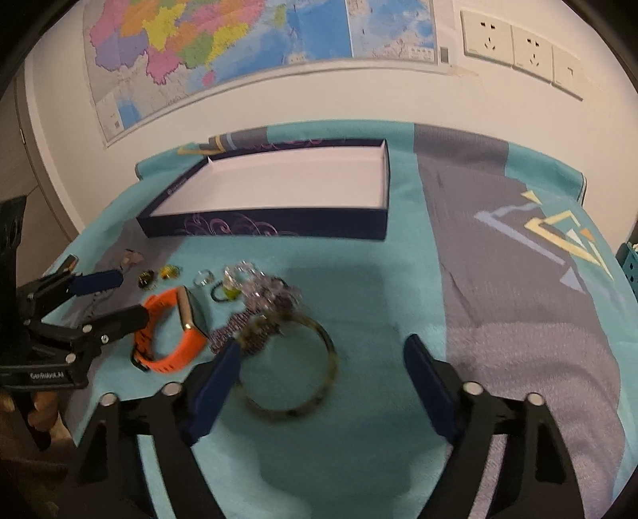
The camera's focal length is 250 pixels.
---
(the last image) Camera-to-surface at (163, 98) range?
359 mm, roughly.

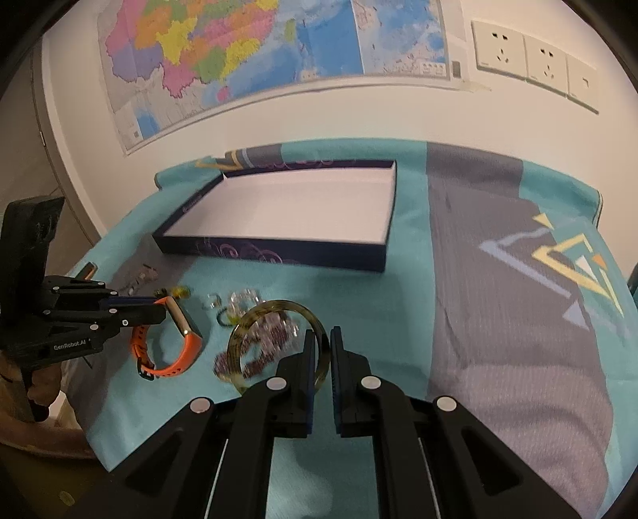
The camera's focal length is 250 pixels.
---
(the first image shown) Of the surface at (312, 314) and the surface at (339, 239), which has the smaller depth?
Going with the surface at (312, 314).

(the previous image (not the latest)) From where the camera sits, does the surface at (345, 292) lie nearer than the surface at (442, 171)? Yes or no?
yes

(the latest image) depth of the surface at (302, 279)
Its depth is about 211 mm.

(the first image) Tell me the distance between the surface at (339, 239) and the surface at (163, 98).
roughly 550 mm

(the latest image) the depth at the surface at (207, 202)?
I'd estimate 363 mm.

